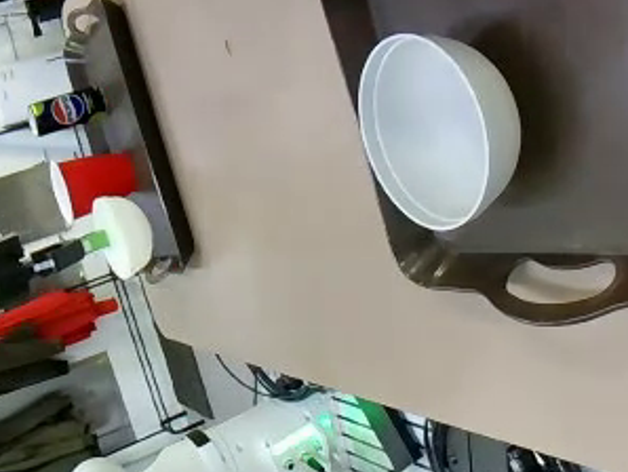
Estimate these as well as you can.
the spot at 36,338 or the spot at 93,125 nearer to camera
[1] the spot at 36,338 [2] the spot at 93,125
2
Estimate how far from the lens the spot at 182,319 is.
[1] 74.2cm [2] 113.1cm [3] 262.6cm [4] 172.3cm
2
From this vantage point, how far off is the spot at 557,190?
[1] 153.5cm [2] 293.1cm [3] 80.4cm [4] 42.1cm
4
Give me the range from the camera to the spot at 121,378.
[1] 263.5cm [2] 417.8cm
2
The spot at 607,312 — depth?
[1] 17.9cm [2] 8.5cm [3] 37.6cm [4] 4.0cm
3
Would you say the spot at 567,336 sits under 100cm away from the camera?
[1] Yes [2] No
1
